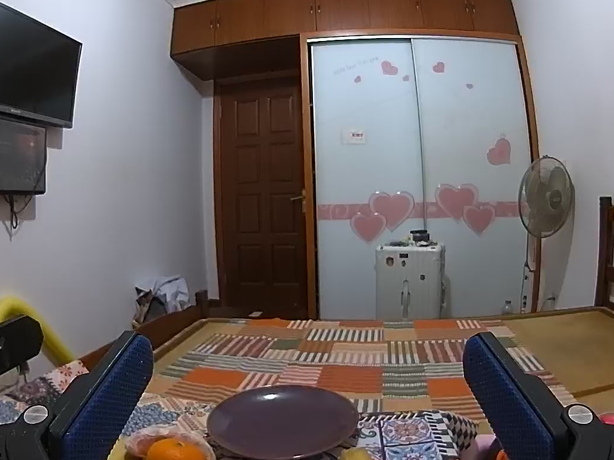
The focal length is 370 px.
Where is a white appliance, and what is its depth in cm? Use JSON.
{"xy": [408, 270], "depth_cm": 191.1}
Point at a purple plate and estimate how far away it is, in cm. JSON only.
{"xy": [279, 423], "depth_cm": 44.9}
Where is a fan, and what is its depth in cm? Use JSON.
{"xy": [547, 192], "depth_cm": 160.4}
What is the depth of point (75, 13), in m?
1.376
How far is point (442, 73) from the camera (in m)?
2.163
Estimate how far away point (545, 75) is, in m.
1.798
